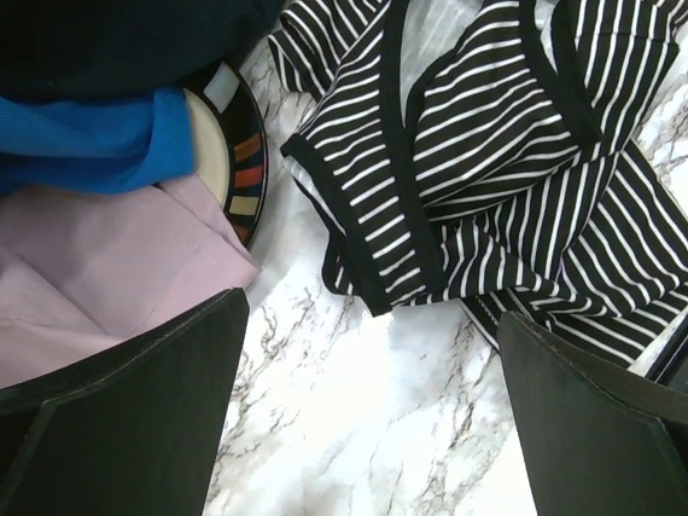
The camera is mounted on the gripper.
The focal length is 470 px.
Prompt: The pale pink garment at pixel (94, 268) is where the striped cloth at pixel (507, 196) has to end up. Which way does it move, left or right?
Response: left

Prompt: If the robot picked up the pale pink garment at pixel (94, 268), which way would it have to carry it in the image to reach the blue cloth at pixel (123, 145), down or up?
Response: up

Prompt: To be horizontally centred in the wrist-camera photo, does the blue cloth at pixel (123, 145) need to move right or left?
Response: right

